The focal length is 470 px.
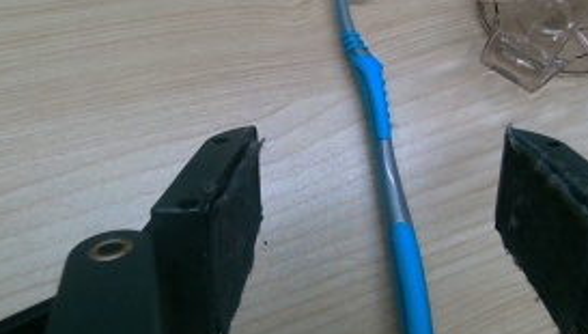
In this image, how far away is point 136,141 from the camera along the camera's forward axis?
0.175 m

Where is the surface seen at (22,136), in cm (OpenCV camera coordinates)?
(-9.7, -1.1, 17.6)

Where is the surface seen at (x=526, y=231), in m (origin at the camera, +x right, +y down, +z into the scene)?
(0.045, 0.013, 0.088)

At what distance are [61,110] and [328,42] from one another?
106 millimetres

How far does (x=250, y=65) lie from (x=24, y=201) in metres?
0.092

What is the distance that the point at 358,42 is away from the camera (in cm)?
18.1

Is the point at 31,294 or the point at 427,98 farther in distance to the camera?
the point at 427,98

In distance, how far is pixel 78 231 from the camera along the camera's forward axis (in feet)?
0.529

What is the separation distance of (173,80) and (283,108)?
0.147ft

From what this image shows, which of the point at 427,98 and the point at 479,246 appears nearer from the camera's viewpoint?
the point at 479,246

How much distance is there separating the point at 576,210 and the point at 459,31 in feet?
0.468

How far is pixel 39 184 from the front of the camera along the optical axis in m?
0.168

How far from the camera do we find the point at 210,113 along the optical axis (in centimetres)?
17.9

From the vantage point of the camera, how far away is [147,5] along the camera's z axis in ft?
0.663

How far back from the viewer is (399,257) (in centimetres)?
14.4

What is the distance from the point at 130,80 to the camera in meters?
0.186

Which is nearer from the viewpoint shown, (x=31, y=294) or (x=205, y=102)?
(x=31, y=294)

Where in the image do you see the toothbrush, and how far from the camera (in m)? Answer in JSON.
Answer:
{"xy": [386, 160], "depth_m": 0.160}
